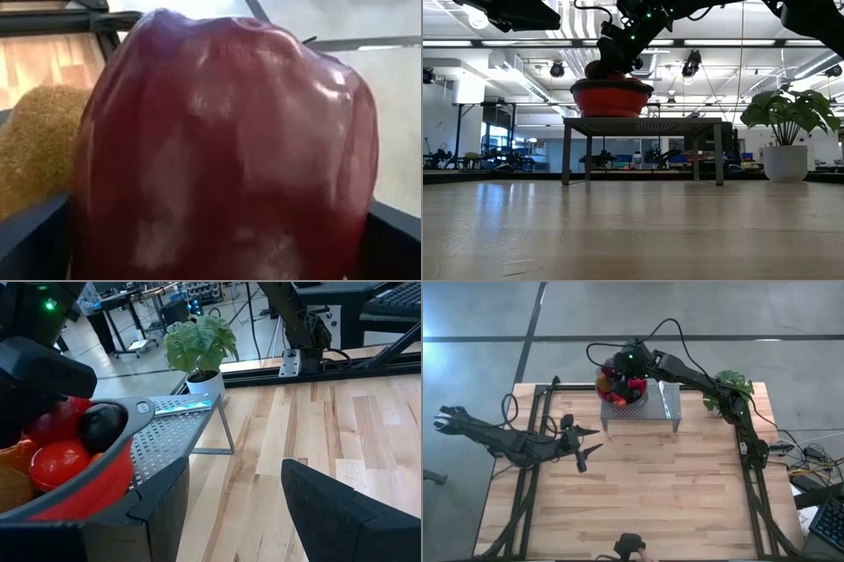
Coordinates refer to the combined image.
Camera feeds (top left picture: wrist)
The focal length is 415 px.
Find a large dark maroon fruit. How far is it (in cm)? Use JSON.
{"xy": [227, 170], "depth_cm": 7.7}
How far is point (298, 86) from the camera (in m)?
0.080
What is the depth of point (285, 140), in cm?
7.8
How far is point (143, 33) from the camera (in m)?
0.086
